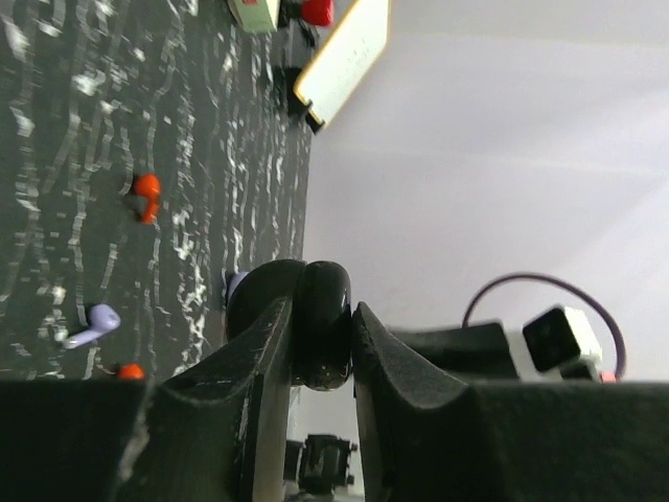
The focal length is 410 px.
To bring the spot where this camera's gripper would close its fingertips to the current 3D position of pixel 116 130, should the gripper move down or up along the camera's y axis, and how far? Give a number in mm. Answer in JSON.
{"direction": "up", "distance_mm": 92}

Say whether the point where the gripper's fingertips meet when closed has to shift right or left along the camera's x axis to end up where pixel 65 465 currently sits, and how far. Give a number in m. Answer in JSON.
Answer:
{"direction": "left", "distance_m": 0.018}

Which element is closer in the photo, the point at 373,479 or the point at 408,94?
the point at 373,479

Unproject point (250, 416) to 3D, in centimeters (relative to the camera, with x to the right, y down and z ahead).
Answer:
(-1.2, 2.6, 6.6)

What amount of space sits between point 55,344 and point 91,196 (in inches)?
3.15

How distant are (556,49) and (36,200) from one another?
932 millimetres

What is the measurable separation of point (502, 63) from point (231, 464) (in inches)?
36.96

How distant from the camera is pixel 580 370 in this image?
0.280 metres

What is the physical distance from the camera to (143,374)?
0.958 feet

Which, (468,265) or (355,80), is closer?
(355,80)

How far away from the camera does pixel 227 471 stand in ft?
0.198

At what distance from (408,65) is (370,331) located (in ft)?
2.818

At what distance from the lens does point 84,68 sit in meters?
0.209

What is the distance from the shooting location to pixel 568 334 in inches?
11.34

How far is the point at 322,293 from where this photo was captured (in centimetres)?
13.7

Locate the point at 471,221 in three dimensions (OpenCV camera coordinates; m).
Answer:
(0.299, -0.067, 0.846)

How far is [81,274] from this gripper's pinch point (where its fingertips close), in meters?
0.150

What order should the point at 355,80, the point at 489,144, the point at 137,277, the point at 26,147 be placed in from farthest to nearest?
the point at 489,144 → the point at 355,80 → the point at 137,277 → the point at 26,147

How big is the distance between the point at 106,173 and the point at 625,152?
0.917m

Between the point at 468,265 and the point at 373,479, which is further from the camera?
the point at 468,265

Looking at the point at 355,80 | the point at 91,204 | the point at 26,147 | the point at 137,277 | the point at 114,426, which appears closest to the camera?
the point at 114,426

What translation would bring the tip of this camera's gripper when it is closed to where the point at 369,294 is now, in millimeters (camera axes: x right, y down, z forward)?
(94, 69, 742)

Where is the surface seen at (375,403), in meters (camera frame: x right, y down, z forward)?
(0.009, 0.027, 0.075)

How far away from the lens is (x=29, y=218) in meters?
0.185

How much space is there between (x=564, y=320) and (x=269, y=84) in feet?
1.416

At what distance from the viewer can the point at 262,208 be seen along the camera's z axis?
0.550 meters

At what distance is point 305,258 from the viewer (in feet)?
2.954
